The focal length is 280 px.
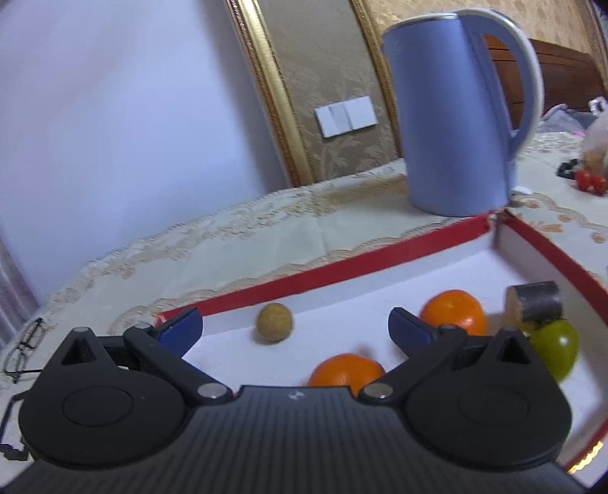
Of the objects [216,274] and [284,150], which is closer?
[216,274]

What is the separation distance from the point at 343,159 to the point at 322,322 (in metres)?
0.677

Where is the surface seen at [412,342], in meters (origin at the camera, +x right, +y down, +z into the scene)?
(0.049, 0.043, 0.108)

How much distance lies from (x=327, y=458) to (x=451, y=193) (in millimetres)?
307

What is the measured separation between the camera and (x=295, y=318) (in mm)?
224

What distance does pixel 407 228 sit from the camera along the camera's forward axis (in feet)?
0.983

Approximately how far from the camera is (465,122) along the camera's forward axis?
236 millimetres

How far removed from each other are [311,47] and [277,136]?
0.291m

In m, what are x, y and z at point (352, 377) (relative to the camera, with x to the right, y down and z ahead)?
(0.027, 0.065, 0.122)

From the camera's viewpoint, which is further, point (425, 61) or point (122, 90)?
point (122, 90)

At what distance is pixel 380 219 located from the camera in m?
0.340

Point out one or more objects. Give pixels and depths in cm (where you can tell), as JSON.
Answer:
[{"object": "small brown fruit", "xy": [274, 322], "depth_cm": 19.8}, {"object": "red-walled box", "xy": [342, 266], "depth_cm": 21.9}, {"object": "green tomato", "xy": [556, 347]}, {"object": "blue kettle", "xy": [452, 114], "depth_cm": 23.8}]

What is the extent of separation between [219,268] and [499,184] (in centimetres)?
35.8

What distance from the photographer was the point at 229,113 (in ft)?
2.573

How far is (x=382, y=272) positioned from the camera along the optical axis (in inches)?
8.57

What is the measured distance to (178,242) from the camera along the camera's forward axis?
1.648 ft

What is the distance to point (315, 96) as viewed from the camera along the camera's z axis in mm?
727

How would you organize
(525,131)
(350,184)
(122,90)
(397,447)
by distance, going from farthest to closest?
(122,90) > (350,184) > (525,131) > (397,447)
